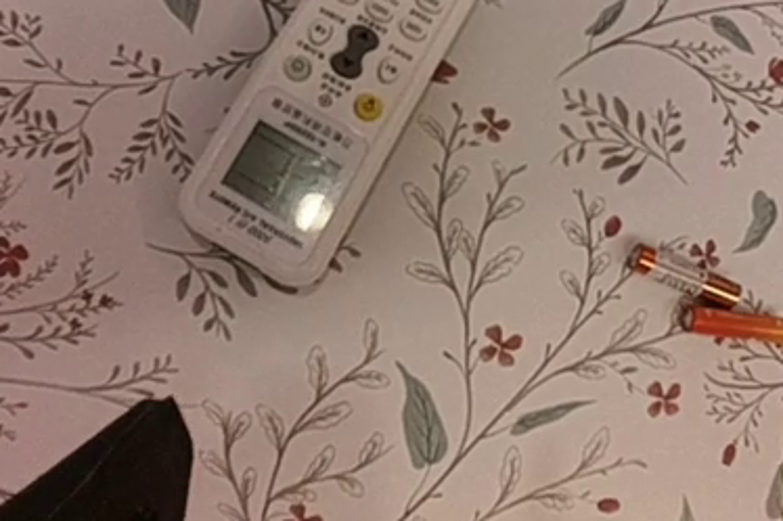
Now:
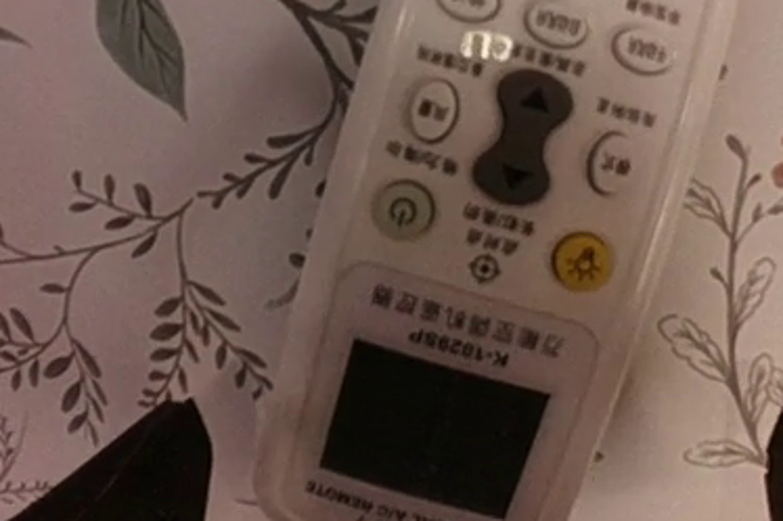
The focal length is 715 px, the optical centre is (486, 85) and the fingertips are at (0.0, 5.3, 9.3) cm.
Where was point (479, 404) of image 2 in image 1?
[306, 168]
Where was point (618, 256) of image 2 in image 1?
[384, 109]
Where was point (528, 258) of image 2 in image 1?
[345, 100]
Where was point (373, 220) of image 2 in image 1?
[282, 69]
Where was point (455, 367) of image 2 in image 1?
[300, 142]
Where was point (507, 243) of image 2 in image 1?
[337, 92]
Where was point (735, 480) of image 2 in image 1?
[435, 295]
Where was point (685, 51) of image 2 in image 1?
[431, 34]
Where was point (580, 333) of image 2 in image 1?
[361, 140]
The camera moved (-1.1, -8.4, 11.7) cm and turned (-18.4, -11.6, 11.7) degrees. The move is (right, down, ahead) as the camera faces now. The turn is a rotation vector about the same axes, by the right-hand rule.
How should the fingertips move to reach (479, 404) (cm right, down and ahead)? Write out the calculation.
Same point in image 1: (306, 168)
Lens distortion: large, but it mostly cancels out here
Corrected for the turn = (306, 168) rotated by (18.4, 11.6, -11.7) degrees = (450, -43)
Parallax in y = -43 - 404 = -447 px
Pixels from centre = -43 - 85 = -128 px
Depth = (focal length × move down - pixels from centre × move ahead) / parallax = (715 × (-8.4) - (-128) × 11.7) / (-447) = (-6006 - (-1497.6)) / (-447) = -4508.4 / (-447) = 10.1 cm
Right of the camera ≈ -0.1 cm
Down from the camera ≈ 4.8 cm
Offset = (right, down, depth) - fingertips = (-0.1, 4.8, 10.1) - (0.0, 5.3, 9.3) = (-0.1, -0.5, 0.8) cm
Would closing now pinch that exact spot? maybe
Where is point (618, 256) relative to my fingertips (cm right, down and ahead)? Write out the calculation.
Same point in image 1: (384, 109)
Lens distortion: small
Corrected for the turn = (384, 109) rotated by (18.4, 11.6, -11.7) degrees = (512, -119)
Parallax in y = -119 - 256 = -375 px
Pixels from centre = -119 - 85 = -204 px
Depth = (focal length × move down - pixels from centre × move ahead) / parallax = (715 × (-8.4) - (-204) × 11.7) / (-375) = (-6006 - (-2386.8)) / (-375) = -3619.2 / (-375) = 9.7 cm
Right of the camera = (x - centre x) × depth / focal length = (618 - 486) × 9.7 / 715 = 1.8 cm
Down from the camera = (y - centre y) × depth / focal length = (256 - 85) × 9.7 / 715 = 2.3 cm
Offset = (right, down, depth) - fingertips = (1.8, 2.3, 9.7) - (0.0, 5.3, 9.3) = (1.8, -3.0, 0.4) cm
Would closing now pinch that exact spot? no
